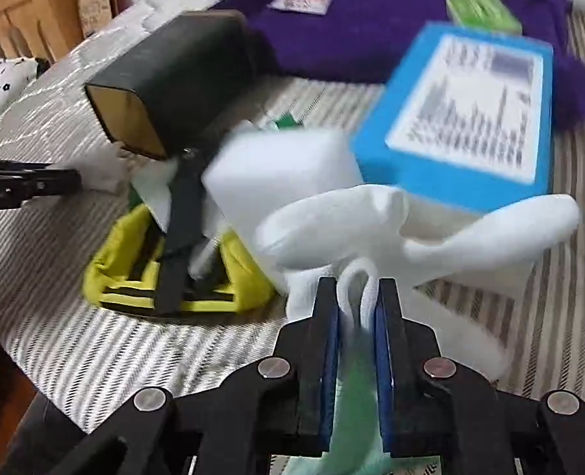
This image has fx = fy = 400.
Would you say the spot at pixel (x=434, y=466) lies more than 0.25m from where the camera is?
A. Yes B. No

B.

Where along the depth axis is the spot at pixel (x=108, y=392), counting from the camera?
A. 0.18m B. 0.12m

A.

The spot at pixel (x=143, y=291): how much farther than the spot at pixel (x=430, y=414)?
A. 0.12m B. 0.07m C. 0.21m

A.

